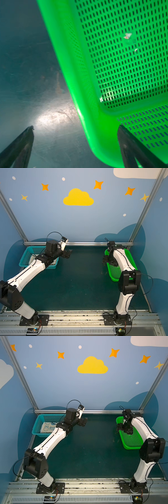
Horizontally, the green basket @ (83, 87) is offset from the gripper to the right.
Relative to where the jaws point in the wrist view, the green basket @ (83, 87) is 11 mm up.
